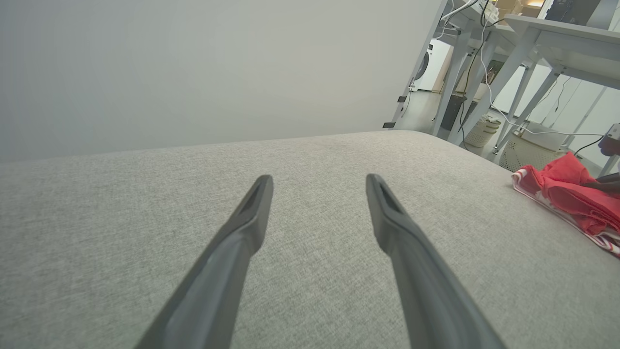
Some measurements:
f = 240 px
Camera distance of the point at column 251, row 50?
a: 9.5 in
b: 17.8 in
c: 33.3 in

b

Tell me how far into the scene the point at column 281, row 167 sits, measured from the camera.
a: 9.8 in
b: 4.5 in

a

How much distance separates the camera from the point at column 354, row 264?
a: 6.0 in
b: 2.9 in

a

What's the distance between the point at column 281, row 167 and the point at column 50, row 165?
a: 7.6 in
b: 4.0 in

a

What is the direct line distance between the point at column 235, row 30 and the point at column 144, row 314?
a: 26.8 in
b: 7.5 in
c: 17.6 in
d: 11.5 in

c

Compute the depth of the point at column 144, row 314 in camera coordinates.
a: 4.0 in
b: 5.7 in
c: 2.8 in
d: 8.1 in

a

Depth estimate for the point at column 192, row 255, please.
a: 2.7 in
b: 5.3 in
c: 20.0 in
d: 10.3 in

b

